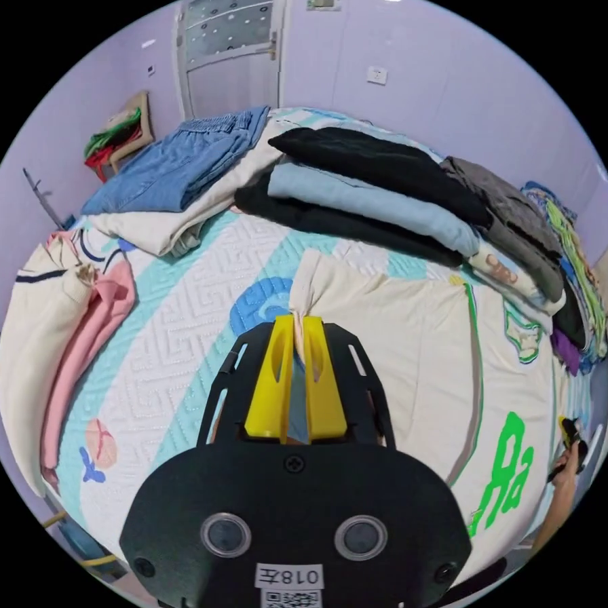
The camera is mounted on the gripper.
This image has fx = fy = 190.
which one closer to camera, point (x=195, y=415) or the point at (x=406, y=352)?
point (x=195, y=415)
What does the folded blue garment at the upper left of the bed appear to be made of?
It appears to be made of denim or a similar woven fabric.
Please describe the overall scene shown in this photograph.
A gripper with yellow fingers is holding a cream-coloured garment above a bed in a room with pale purple walls. Folded clothes in several colours are stacked around the bed, and part of another person's arm is visible at the right edge.
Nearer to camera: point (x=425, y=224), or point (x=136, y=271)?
point (x=136, y=271)
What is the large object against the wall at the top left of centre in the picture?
It is a closed door with a patterned upper panel.
